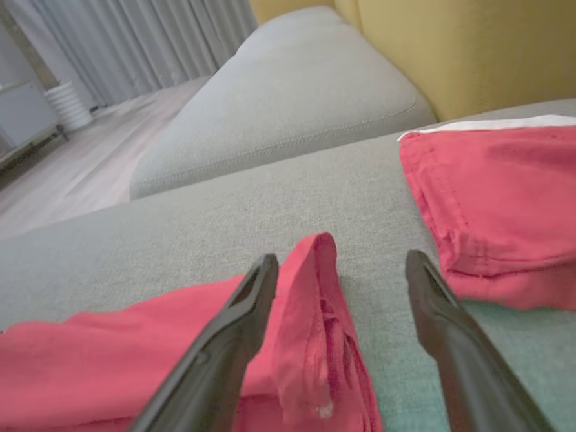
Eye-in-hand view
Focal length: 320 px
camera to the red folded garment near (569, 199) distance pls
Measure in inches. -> Somewhere near 5.3 in.
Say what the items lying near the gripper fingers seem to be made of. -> They seem to be made of soft fabric.
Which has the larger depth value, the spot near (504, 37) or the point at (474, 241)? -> the spot near (504, 37)
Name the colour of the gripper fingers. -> The gripper fingers are dark grey.
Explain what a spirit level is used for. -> A spirit level is used to check whether a surface is perfectly horizontal or vertical.
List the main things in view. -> Folded red cloths, gripper fingers, grey sofa seat, yellow backrest, curtain, floor
